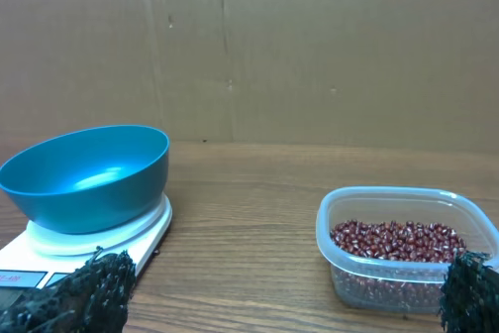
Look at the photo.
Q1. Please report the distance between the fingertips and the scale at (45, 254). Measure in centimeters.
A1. 34.2

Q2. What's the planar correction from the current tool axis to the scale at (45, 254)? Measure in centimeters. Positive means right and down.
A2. [-25.0, 15.4]

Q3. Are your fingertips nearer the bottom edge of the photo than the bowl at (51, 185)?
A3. yes

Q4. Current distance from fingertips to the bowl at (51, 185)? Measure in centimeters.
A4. 41.0

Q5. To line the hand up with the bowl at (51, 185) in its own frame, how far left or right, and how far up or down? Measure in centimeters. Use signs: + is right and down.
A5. [-29.2, 12.4]

